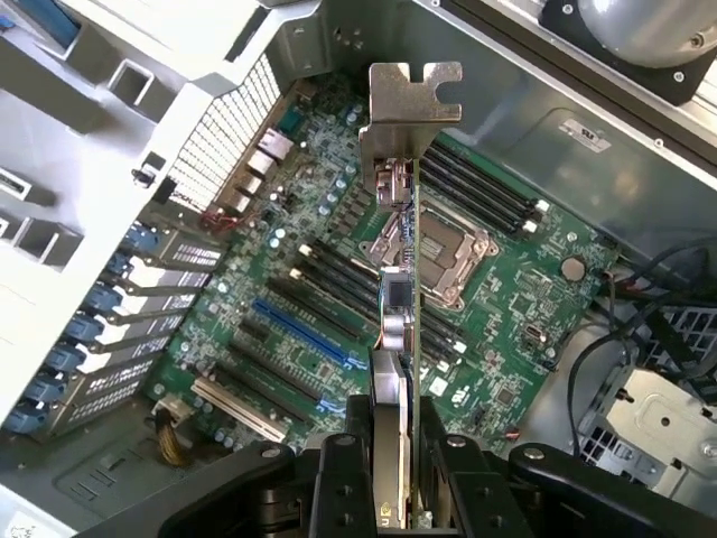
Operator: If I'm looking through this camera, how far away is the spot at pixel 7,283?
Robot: 38 centimetres.
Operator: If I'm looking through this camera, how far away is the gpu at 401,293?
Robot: 16 centimetres.
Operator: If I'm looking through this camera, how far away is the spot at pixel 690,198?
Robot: 26 centimetres.
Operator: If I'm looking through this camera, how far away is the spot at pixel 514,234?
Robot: 37 centimetres.
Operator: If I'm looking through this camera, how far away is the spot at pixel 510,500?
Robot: 8 centimetres.
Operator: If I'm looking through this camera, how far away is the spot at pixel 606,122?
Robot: 23 centimetres.
